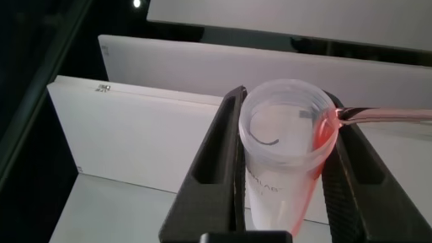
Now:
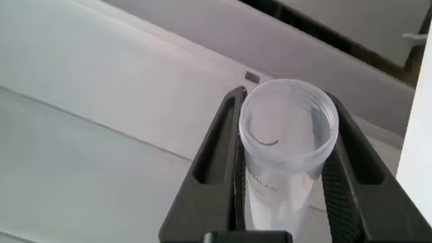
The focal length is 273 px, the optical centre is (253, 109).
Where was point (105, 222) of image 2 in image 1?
out of view
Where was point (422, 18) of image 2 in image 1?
out of view
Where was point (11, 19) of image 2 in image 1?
[109, 125]
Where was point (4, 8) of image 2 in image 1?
[104, 118]
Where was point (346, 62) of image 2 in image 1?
[408, 73]
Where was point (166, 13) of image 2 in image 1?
[221, 83]
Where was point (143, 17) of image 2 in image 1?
[203, 92]
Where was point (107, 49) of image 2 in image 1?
[178, 127]
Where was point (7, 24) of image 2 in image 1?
[107, 129]
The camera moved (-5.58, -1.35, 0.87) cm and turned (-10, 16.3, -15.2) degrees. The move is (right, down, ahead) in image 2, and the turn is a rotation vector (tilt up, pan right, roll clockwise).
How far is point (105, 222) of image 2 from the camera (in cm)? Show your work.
In image 1: out of view, so can't triangulate
Depth by eye ≈ 93.5 cm
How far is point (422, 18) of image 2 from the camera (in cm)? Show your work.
In image 1: out of view, so can't triangulate
Depth by eye ≈ 149.3 cm
